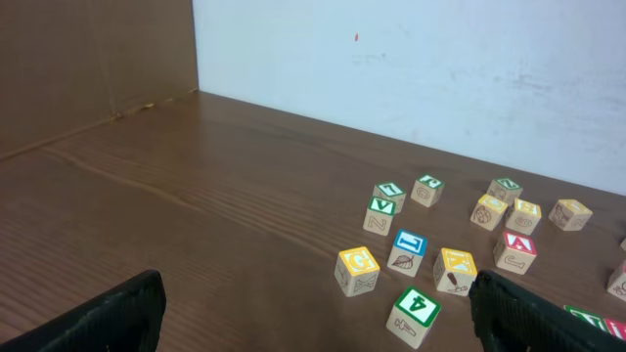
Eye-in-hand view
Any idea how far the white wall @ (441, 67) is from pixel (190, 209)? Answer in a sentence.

My estimate is 454 millimeters.

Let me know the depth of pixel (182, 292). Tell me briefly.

278 millimeters from the camera.

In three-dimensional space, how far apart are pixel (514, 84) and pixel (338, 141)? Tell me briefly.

Roughly 299 millimeters in a straight line.

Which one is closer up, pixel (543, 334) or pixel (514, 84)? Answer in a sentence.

Pixel (543, 334) is nearer.

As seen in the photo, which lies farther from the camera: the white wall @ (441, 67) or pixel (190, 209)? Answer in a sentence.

The white wall @ (441, 67) is farther.

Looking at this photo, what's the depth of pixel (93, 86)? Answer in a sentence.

The depth is 509 millimeters.

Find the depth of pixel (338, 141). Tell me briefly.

Somewhere near 577 millimeters.

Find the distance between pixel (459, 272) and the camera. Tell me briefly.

Approximately 294 millimeters.

